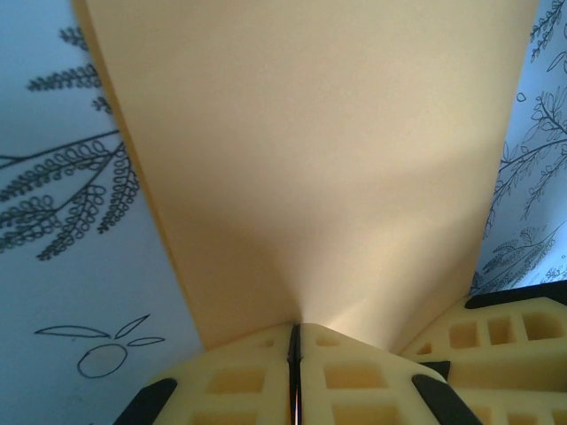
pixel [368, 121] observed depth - 3 in
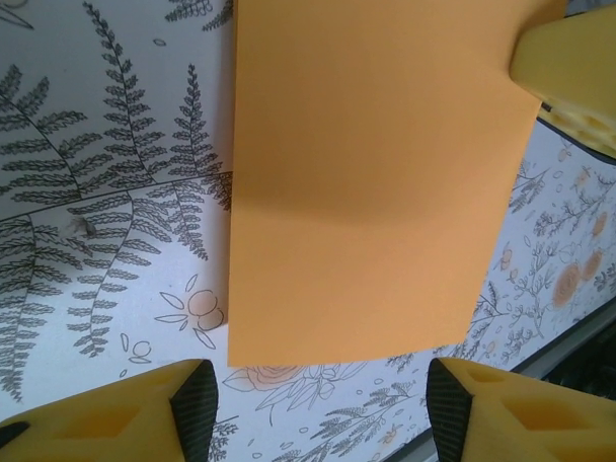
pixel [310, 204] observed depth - 5 in
